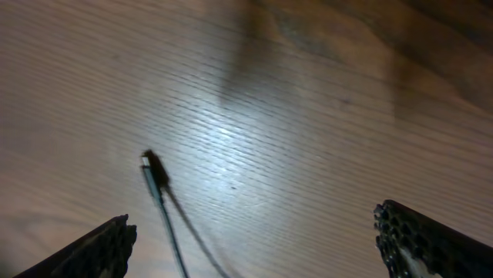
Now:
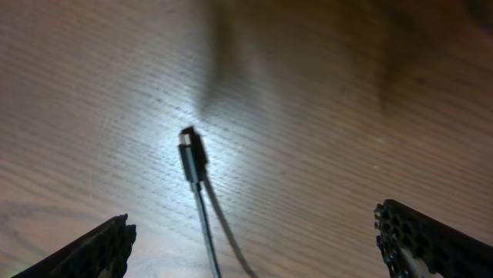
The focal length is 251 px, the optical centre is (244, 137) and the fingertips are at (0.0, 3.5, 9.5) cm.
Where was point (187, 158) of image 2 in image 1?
[147, 177]
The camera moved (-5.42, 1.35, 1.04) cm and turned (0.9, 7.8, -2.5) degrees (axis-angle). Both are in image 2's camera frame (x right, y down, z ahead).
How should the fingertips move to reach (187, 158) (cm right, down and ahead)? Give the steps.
Match in image 1: (147, 177)
Lens distortion: small
Corrected for the turn = (147, 177) rotated by (-0.9, -7.8, 2.5) degrees = (103, 179)
Parallax in x = 103 − 187 = -84 px
Pixels from centre = 103 − 244 = -141 px
Depth = (focal length × move right − pixels from centre × move ahead) ÷ parallax = (251 × (-5.42) − (-141) × 1.04) ÷ (-84) = (-1360.42 − (-146.64)) ÷ (-84) = -1213.78 ÷ (-84) = 14.4 cm
Right of the camera = (x − centre x) × depth ÷ focal length = (187 − 244) × 14.4 ÷ 251 = -3.3 cm
Down from the camera = (y − centre y) × depth ÷ focal length = (158 − 137) × 14.4 ÷ 251 = 1.2 cm
From the fingertips = (right, down, depth) − fingertips = (-3.3, 1.2, 14.4) − (0.0, 3.5, 9.5) = (-3.3, -2.3, 4.9) cm
Between the fingers? no
